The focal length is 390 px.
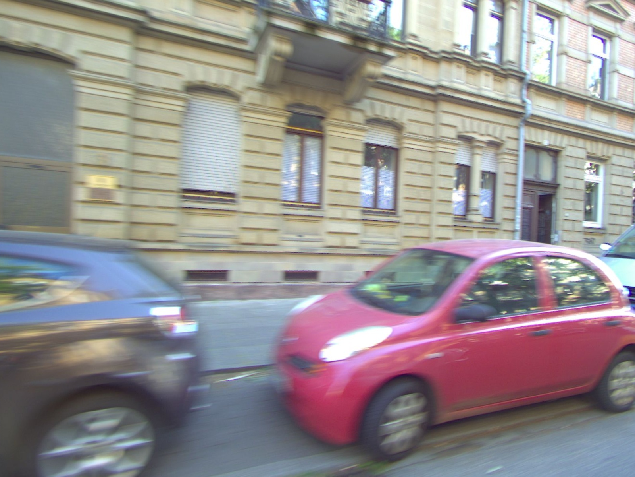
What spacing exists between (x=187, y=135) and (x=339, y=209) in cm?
336

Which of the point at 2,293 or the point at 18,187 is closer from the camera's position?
the point at 2,293

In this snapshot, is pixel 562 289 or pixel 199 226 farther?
pixel 199 226

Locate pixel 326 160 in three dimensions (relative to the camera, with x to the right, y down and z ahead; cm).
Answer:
(21, -161, 847)

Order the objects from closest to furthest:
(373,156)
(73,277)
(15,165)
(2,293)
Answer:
(73,277), (2,293), (15,165), (373,156)

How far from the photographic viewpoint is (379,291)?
3.69 metres

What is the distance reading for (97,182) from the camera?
22.2 feet

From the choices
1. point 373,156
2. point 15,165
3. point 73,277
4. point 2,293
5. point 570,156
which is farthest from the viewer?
point 570,156

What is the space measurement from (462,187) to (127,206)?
913 cm

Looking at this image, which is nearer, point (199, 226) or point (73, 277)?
point (73, 277)

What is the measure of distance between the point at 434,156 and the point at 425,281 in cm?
662

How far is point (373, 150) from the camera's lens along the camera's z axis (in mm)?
9153

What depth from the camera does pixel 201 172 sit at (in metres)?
7.76

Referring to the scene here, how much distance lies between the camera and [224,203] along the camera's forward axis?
7.73 m

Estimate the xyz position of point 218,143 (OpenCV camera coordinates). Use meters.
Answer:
(-1.94, -1.80, 7.86)

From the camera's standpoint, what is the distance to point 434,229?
9.33 metres

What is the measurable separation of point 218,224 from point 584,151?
1105 cm

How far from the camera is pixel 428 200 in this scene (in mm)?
9396

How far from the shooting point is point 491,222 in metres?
10.1

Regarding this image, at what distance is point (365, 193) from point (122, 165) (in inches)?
199

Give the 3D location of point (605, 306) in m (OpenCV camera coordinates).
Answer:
(2.67, 0.61, 3.46)

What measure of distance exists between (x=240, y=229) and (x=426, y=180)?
4603 mm

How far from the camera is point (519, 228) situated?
431 inches
